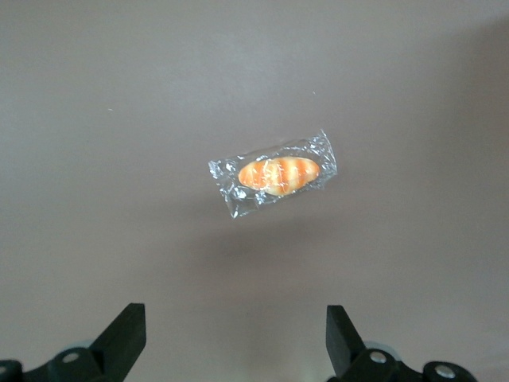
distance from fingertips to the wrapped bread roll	342mm
